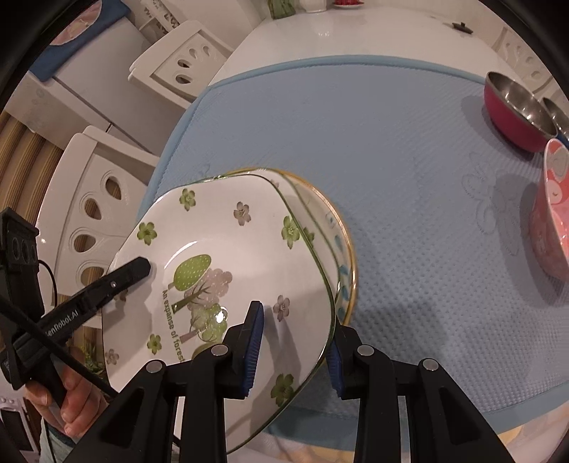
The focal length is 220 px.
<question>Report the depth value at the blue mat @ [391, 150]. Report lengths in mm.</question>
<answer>About 173 mm.</answer>
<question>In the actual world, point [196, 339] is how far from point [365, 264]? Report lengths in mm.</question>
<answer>About 137 mm.</answer>
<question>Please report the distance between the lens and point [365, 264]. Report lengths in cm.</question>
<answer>About 15.6 cm.</answer>
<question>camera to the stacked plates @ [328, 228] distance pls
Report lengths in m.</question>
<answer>About 0.122 m.</answer>
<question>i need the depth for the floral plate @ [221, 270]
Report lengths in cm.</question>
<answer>About 15.5 cm.</answer>
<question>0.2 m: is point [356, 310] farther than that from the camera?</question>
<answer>No.</answer>
